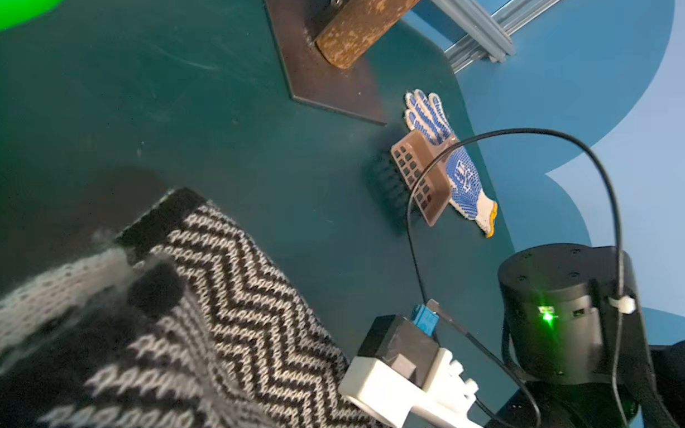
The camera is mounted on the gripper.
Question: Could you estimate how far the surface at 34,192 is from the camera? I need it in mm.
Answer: Estimated at 171 mm.

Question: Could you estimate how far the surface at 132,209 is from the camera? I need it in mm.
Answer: Estimated at 198 mm.

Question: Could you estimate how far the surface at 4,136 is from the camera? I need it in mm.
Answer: Estimated at 170 mm.

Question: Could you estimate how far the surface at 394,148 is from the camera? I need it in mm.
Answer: Estimated at 382 mm.

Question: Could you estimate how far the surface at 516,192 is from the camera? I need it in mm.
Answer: Estimated at 631 mm.

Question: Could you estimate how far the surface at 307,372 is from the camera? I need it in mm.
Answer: Estimated at 205 mm.

